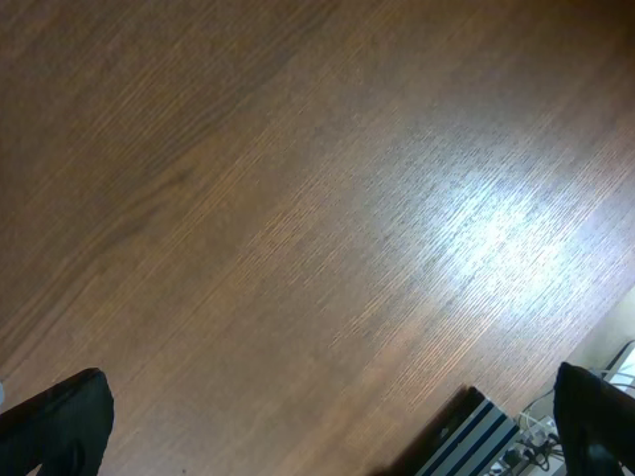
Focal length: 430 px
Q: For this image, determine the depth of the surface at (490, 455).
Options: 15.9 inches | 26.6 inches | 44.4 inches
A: 15.9 inches
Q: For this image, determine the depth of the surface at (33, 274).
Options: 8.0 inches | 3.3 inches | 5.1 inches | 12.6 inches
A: 12.6 inches
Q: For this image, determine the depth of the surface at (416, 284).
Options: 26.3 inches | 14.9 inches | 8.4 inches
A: 14.9 inches
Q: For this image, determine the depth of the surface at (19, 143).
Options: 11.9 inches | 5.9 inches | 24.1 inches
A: 11.9 inches
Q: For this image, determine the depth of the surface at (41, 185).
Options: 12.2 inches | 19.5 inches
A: 12.2 inches
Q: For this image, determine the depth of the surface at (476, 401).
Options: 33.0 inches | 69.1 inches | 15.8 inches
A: 15.8 inches
